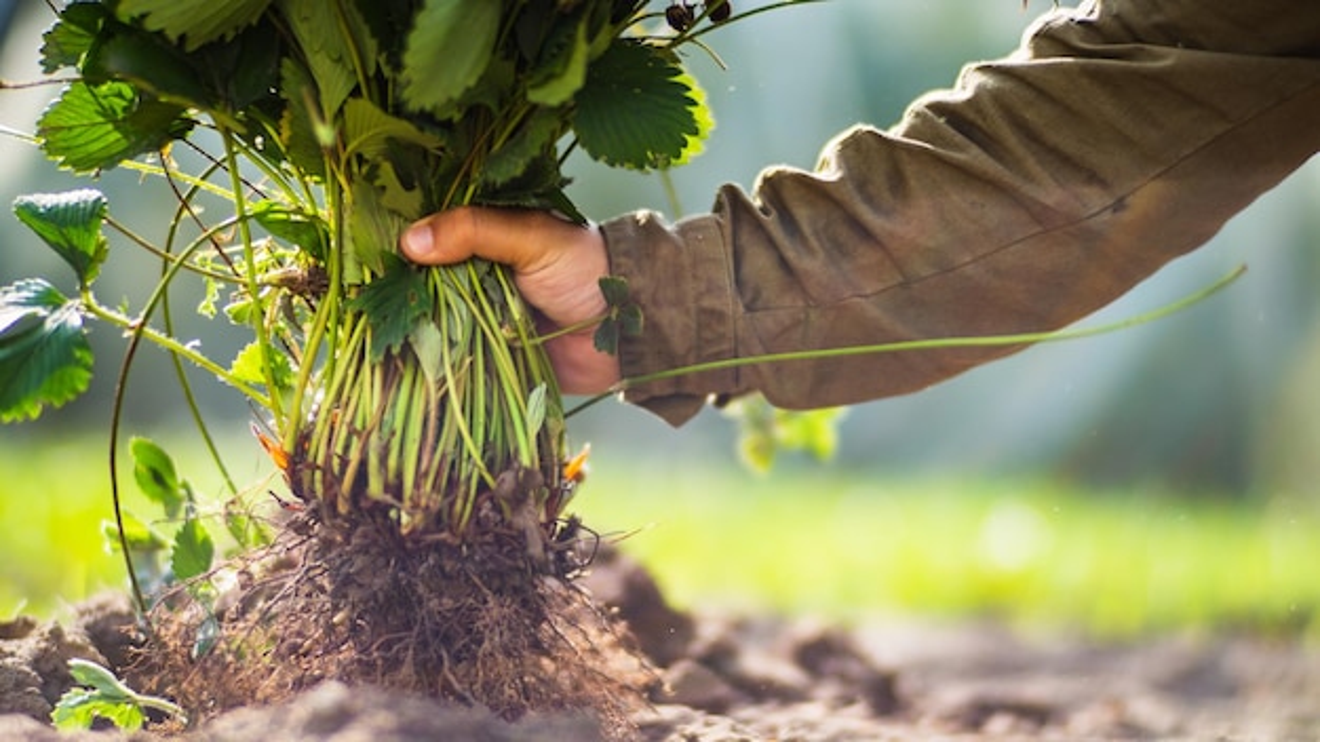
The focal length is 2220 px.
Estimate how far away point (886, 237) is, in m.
1.18
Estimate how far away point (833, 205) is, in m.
1.19
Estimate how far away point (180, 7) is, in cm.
98.7
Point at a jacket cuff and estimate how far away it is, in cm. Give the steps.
Position in the image: (675, 310)
Endpoints: (663, 218), (686, 420)
Apparent size = √((686 − 663)² + (420 − 218)²) = 203 px
Physical size ≈ 10.8 cm
Depth = focal length × physical size ÷ apparent size = 2220 × 10.8 ÷ 203 = 118.1 cm
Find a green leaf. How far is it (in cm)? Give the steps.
Position in the image: (106, 125)
Endpoints: (39, 131), (188, 121)
Apparent size = √((188 − 39)² + (131 − 121)²) = 149 px
Physical size ≈ 7.4 cm
Depth = focal length × physical size ÷ apparent size = 2220 × 7.4 ÷ 149 = 110.3 cm
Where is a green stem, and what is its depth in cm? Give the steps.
Position in the image: (922, 342)
Endpoints: (568, 412), (1245, 266)
Apparent size = √((1245 − 568)² + (412 − 266)²) = 693 px
Physical size ≈ 33.4 cm
Depth = focal length × physical size ÷ apparent size = 2220 × 33.4 ÷ 693 = 107.0 cm
